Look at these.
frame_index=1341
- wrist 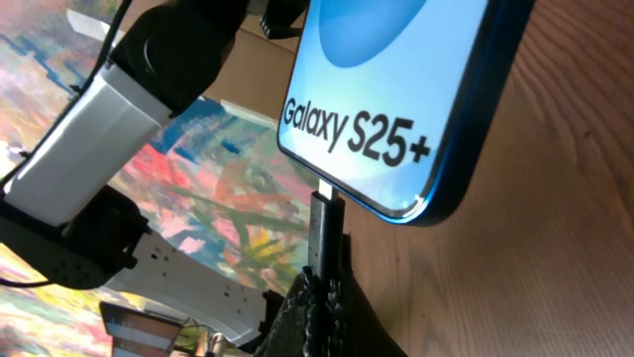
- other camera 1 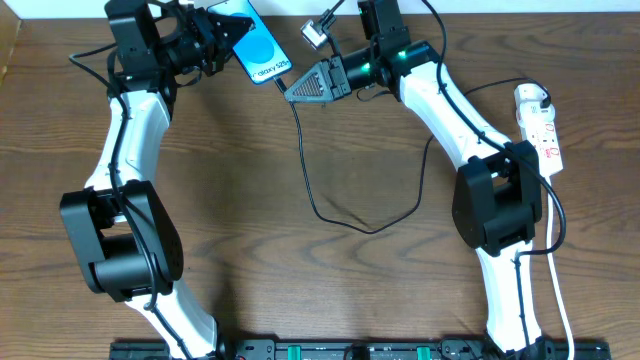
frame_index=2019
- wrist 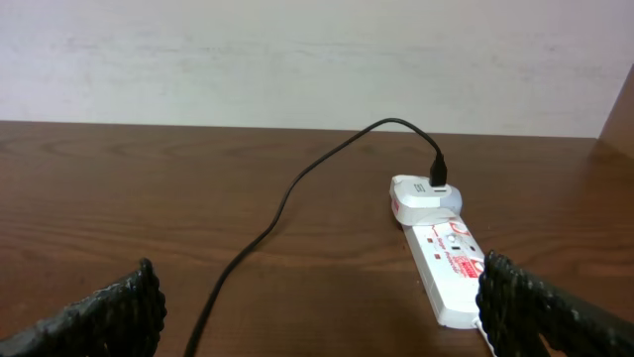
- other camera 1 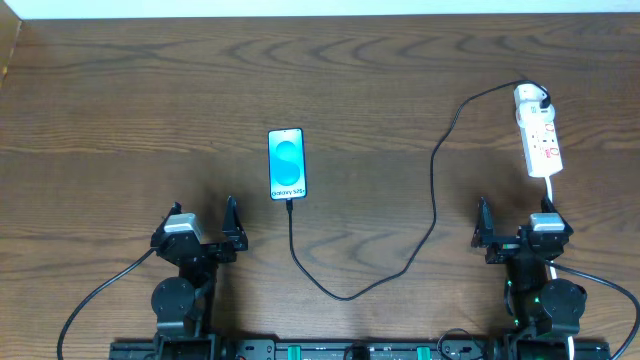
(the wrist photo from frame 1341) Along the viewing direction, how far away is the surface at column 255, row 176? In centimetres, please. 108.6
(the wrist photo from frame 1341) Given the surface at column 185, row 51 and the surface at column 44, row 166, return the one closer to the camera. surface at column 185, row 51
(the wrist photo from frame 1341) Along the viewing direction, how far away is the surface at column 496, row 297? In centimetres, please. 30.2
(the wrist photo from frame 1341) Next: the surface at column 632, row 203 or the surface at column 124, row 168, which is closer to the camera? surface at column 632, row 203
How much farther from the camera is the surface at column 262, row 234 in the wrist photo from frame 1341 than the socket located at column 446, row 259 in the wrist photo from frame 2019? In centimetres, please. 100.7
